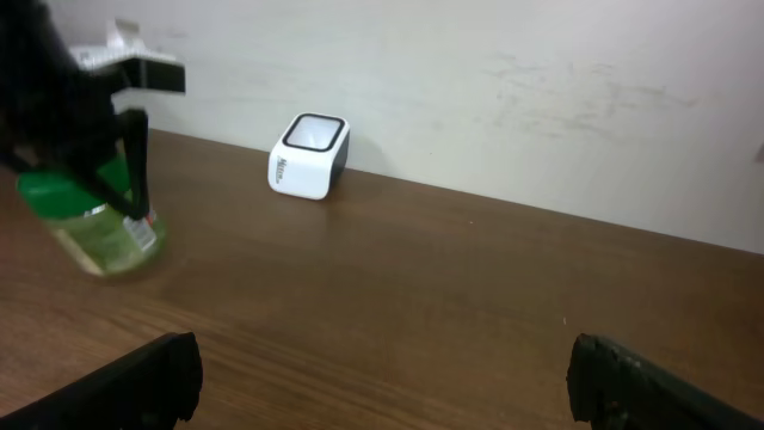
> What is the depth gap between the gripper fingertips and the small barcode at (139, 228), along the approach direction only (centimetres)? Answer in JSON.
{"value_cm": 19.0}
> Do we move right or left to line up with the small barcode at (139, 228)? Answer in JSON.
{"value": "left"}
